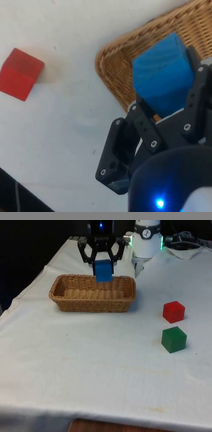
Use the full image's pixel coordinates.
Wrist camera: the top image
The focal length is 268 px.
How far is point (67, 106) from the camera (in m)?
0.490
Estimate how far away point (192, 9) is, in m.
0.307
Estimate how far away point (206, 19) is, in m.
0.367
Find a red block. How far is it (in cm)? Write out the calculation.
Position in the image: (18, 74)
Edges: (9, 94), (28, 54)
Apparent span = sqrt((28 - 9)^2 + (94 - 54)^2) = 44 px
True span ≈ 6.7 cm
Distance from the camera = focal length * true span / apparent span = 268 * 6.7 / 44 = 40.8 cm
